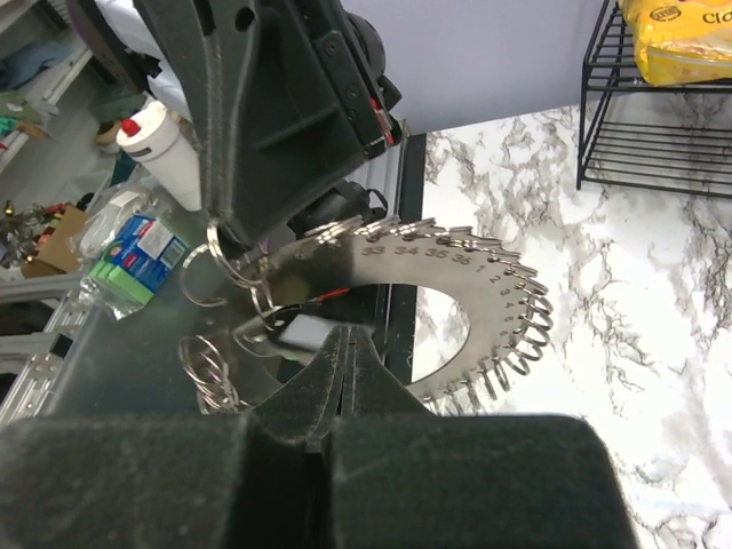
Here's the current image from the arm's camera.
how far ahead along the gripper direction is the yellow bag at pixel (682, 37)
In cm, please. A rough figure will do. The forward offset of the yellow bag from the gripper's fingertips along the gripper's pointing direction is 32 centimeters.
Figure out whether the yellow bag lies left or right of the hand. With respect to the fingers, the yellow bag is located on the right.
